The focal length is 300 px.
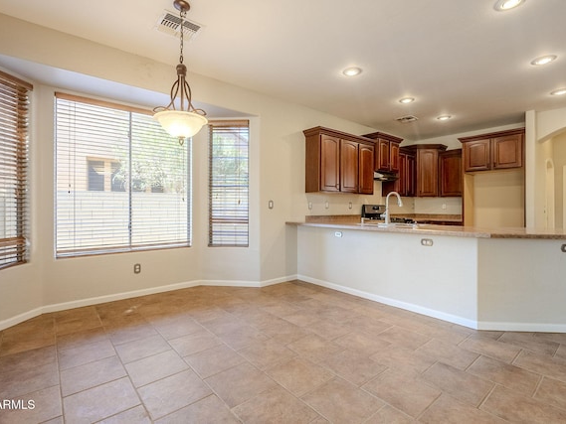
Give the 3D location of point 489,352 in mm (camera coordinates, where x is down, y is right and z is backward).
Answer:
(1111, 1638, -2357)

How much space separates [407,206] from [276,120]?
4.04 meters

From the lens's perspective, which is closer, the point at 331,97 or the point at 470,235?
the point at 470,235

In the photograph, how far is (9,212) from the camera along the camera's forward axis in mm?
2883

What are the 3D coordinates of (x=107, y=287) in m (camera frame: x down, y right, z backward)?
(0.90, -2.08, -3.50)

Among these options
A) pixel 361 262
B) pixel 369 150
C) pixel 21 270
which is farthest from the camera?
pixel 369 150

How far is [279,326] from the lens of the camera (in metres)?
2.85

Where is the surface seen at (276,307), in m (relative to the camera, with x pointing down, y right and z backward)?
(1.09, -0.08, -3.38)

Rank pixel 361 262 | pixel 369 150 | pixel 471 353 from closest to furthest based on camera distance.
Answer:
pixel 471 353 < pixel 361 262 < pixel 369 150

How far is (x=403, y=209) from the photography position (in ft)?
22.2

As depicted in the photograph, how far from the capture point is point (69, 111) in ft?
10.8

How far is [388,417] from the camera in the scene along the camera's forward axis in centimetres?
161

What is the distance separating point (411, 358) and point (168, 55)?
3.68 m

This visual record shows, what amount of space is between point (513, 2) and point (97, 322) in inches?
179

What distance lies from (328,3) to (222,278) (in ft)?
11.3

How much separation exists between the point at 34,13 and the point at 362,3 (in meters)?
2.73

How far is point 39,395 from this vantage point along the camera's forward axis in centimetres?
177

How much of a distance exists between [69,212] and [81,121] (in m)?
1.05

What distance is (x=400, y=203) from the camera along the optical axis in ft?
11.5

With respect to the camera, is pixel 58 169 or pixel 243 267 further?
pixel 243 267

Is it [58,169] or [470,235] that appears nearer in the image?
[470,235]

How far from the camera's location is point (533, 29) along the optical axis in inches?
103

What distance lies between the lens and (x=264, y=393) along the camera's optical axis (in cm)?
181
